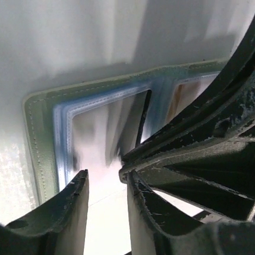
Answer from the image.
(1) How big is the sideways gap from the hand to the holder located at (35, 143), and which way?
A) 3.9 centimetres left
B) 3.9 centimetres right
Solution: A) 3.9 centimetres left
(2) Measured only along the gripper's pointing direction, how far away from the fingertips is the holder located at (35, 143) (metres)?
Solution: 0.007 metres
